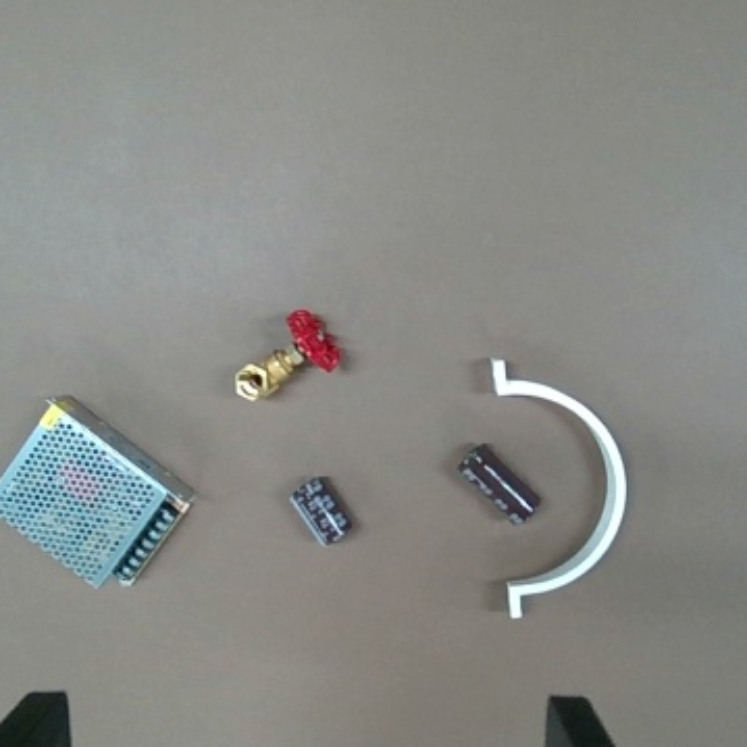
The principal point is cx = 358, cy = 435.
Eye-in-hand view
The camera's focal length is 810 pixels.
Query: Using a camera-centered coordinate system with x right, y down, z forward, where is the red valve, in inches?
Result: (-1.3, -2.7, 22.6)
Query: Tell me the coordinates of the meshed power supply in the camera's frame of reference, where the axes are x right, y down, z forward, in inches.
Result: (-8.2, 1.6, 24.0)
